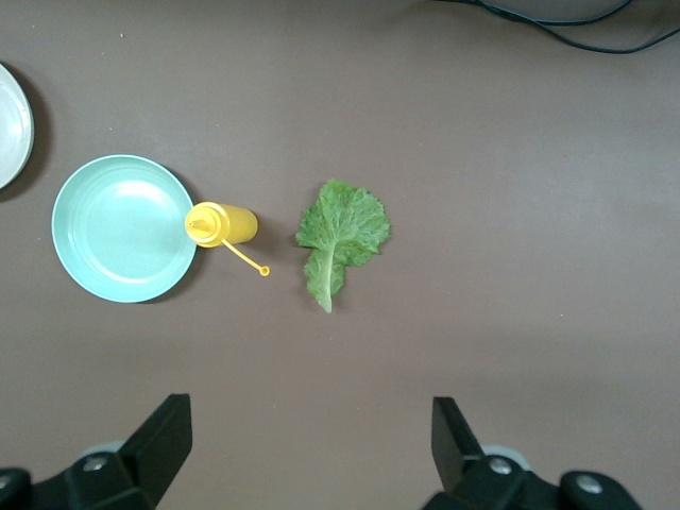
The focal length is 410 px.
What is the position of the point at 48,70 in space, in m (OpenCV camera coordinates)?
(-0.404, -0.256, 0.559)

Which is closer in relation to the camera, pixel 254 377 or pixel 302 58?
pixel 302 58

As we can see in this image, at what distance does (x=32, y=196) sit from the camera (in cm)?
57.3

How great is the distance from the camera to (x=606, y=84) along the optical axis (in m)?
0.551

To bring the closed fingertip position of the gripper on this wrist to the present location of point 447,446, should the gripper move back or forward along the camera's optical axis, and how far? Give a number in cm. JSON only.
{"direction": "back", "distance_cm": 3.8}

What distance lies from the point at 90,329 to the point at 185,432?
0.542 metres

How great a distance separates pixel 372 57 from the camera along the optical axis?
21.75 inches

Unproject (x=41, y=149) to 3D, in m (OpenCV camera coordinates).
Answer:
(-0.419, -0.150, 0.568)

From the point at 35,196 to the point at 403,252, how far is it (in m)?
0.522

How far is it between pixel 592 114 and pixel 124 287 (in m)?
0.684

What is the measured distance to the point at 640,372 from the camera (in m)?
0.581

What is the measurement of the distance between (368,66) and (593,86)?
30.6 cm

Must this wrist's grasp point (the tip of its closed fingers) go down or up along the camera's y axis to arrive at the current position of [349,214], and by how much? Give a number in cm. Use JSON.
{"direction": "up", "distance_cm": 11.7}

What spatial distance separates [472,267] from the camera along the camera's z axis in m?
0.572

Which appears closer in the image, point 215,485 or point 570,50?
point 570,50

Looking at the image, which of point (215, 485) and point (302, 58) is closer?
point (302, 58)

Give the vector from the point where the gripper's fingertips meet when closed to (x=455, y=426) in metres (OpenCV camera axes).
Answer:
(0.045, -0.008, -0.040)

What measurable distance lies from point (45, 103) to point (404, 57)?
49.8 centimetres

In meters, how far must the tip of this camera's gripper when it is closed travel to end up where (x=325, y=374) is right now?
0.438

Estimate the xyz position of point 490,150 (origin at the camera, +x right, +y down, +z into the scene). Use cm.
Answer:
(20.2, -14.5, 55.9)

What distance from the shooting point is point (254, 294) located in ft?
1.903

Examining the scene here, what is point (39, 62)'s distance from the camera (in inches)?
21.98

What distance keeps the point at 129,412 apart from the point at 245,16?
1.915ft

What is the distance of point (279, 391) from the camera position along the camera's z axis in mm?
591

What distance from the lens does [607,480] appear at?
9.5cm
